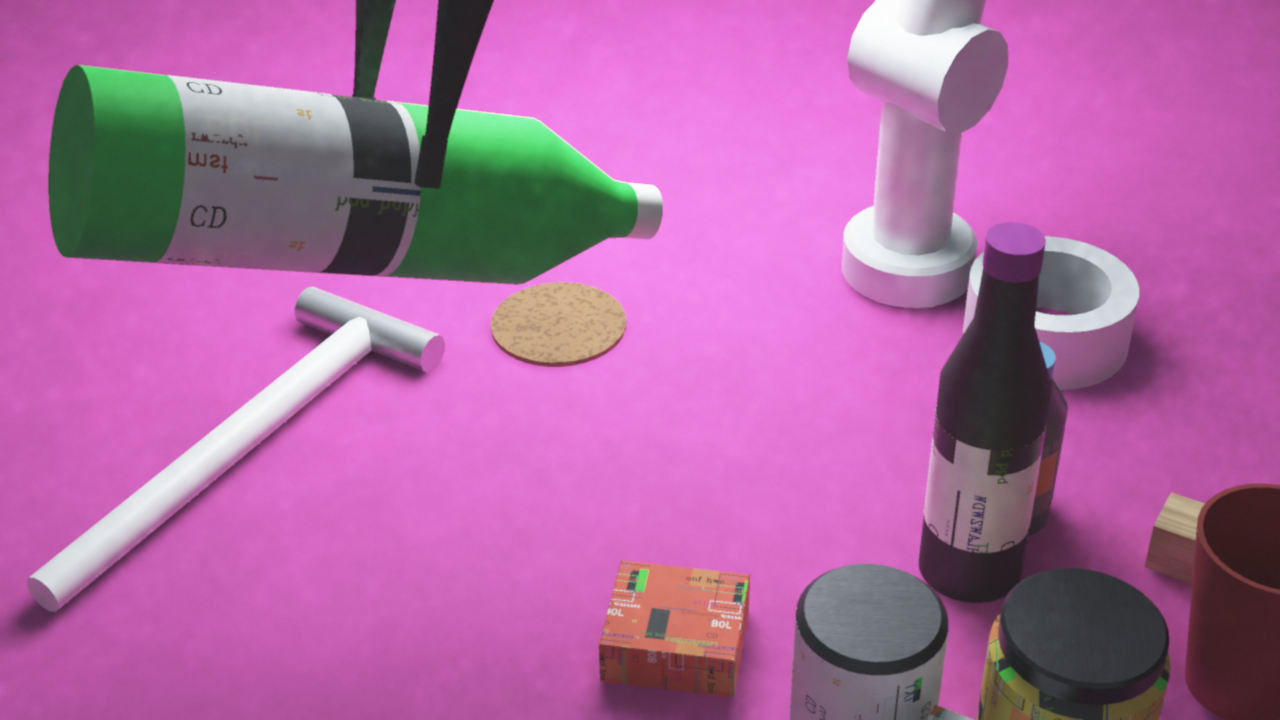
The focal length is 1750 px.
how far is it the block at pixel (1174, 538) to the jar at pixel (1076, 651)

19.8 centimeters

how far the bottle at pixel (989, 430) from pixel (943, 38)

31.2 centimeters

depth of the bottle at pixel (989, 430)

92.7 centimeters

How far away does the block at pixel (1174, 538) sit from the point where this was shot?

100.3 centimeters

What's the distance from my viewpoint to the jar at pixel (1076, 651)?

83.5 centimeters

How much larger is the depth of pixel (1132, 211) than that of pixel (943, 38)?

20.7 centimeters

